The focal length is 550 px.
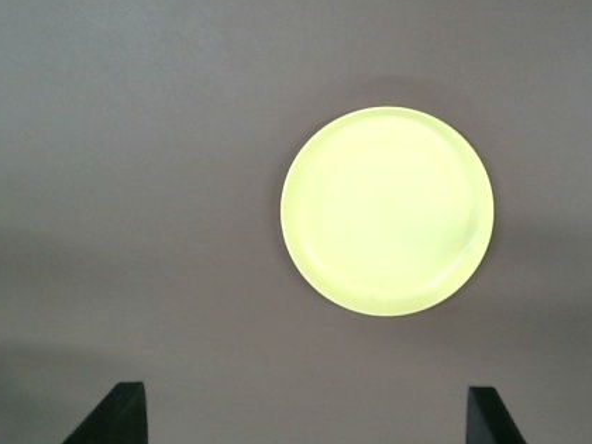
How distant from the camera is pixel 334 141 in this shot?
1.555 feet

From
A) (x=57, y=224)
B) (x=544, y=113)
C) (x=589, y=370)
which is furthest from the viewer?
(x=57, y=224)

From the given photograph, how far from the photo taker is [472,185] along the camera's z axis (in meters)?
0.464

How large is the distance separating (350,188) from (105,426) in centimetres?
37.1

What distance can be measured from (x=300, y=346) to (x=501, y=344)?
0.186 m

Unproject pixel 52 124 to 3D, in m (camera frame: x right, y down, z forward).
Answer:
(-0.221, -0.090, 0.517)

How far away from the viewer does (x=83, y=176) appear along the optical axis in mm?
522

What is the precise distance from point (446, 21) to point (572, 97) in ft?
0.422

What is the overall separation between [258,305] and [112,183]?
175 mm

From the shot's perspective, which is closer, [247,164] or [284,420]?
[247,164]

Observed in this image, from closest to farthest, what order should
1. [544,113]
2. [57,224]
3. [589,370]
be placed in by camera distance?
[544,113] → [589,370] → [57,224]

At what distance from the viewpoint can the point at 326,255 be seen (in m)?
0.495

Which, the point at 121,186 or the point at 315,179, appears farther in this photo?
the point at 121,186

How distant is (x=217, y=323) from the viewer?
527 millimetres

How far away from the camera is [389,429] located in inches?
20.44

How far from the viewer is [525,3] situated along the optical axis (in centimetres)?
44.0

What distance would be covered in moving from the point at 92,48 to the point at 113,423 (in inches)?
17.33

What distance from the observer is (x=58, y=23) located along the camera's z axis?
1.643 feet

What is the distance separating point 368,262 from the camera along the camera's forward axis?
49.2cm

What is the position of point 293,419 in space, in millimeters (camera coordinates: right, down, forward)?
(-1, 189, 531)

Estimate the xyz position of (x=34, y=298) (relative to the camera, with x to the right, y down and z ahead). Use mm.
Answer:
(-248, 72, 548)

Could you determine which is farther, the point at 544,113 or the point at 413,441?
the point at 413,441

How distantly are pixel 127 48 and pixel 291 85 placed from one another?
15.0cm
